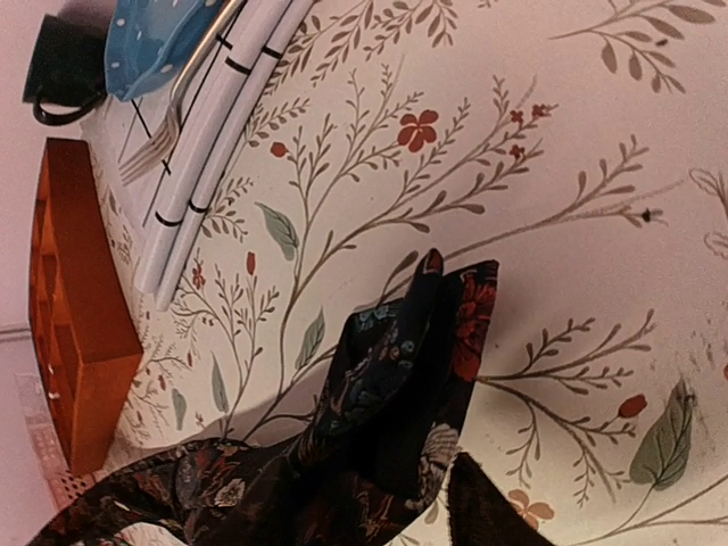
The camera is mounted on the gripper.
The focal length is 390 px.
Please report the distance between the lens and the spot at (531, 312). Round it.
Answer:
0.10 m
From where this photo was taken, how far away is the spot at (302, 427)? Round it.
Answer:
0.15 m
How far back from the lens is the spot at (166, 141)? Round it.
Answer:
0.20 m
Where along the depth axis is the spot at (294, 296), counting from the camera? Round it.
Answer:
0.15 m
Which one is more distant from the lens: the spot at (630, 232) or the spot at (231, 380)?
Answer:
the spot at (231, 380)
